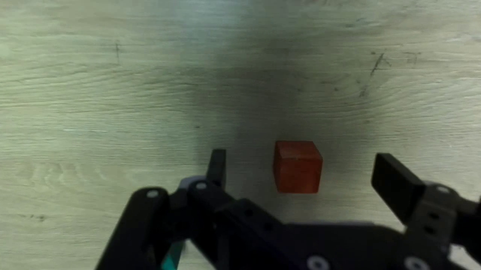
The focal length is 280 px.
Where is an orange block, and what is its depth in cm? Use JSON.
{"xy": [298, 172], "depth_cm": 25.7}
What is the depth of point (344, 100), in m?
0.271
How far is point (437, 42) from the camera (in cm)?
25.1
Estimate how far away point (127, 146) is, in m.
0.284
